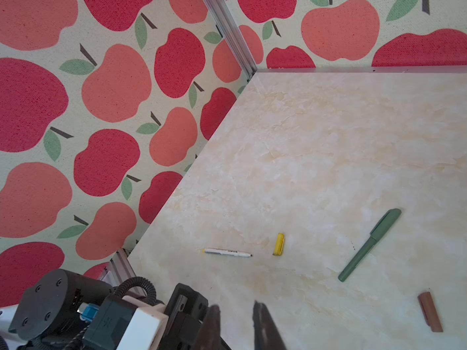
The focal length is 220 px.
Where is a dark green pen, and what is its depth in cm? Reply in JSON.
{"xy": [390, 217], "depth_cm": 35.2}
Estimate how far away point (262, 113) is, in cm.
64.7
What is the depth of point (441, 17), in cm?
40.0
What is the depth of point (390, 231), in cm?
34.9
